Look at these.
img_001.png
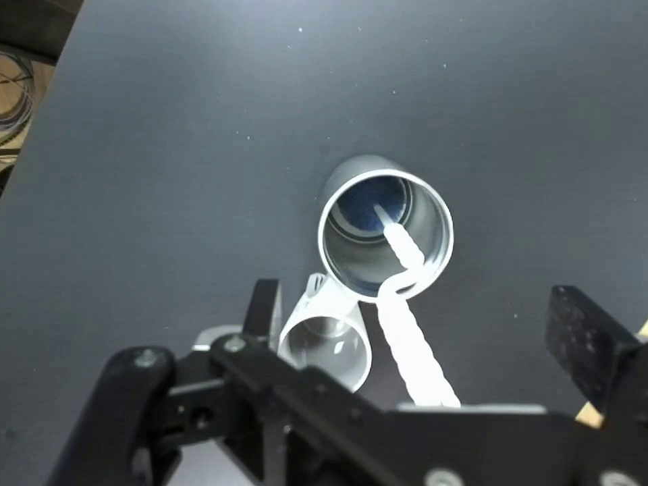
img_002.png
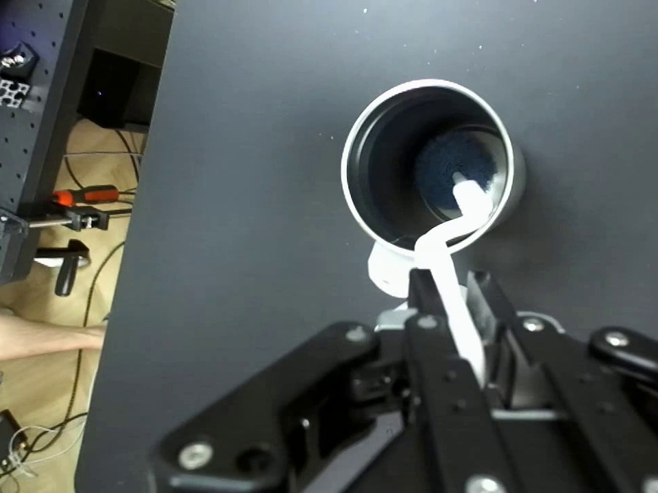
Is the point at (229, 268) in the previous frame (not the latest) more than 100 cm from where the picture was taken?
No.
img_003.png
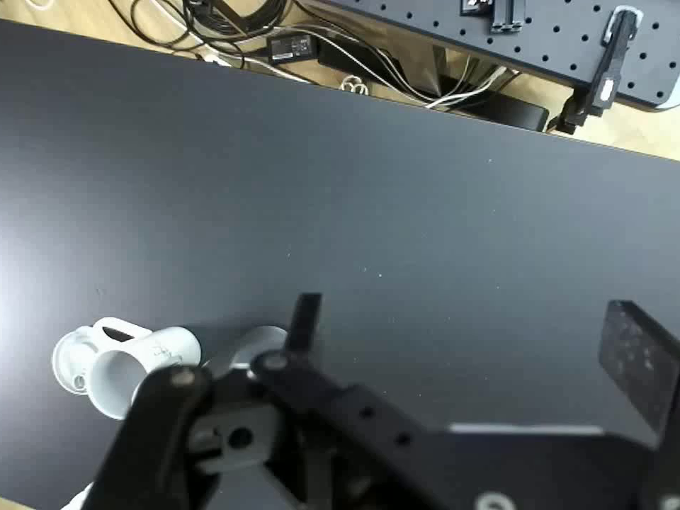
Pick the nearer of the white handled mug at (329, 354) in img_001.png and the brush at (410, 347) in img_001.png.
The brush, I think.
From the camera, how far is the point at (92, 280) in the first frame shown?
57.1 cm from the camera.
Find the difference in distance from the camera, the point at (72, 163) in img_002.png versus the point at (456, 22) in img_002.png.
About 116.4 cm.
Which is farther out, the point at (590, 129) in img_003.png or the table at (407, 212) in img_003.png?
The point at (590, 129) in img_003.png sits farther back.
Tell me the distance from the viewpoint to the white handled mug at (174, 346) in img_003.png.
Depth: 66.8 cm.
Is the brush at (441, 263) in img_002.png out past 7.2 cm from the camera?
Yes.
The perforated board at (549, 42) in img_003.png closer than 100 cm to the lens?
Yes.
